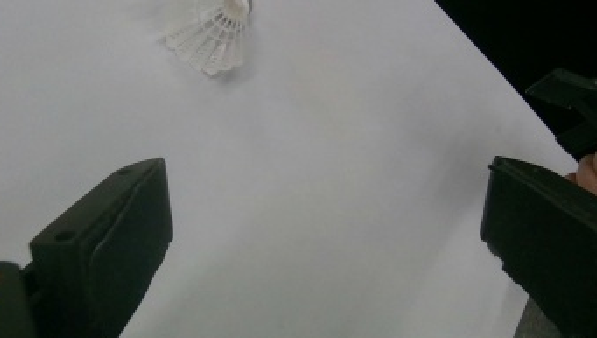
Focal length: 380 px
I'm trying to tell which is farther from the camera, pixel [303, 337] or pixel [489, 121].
Pixel [489, 121].
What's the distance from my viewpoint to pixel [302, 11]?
0.344 meters.
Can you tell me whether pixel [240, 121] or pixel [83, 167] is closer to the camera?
Pixel [83, 167].
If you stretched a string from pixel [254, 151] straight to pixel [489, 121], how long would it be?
0.275 meters.
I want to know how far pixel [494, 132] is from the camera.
0.404 meters.
